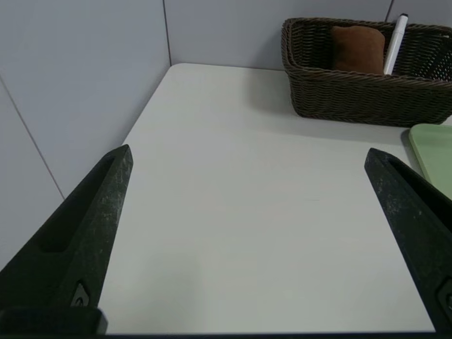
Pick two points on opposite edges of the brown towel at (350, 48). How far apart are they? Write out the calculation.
True span ≈ 7.7 cm
Edges: (333, 47), (383, 50)
Span in the image = √((383 - 333)² + (50 - 47)²) = 50 px
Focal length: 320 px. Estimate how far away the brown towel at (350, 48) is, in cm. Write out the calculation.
Depth = focal length · true span / span in the image = 320 · 7.7 / 50 = 49.3 cm
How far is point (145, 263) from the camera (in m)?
0.330
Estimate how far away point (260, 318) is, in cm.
28.9
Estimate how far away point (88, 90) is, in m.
0.387
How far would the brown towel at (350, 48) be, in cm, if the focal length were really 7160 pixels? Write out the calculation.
Depth = focal length · true span / span in the image = 7160 · 7.7 / 50 = 1102.6 cm
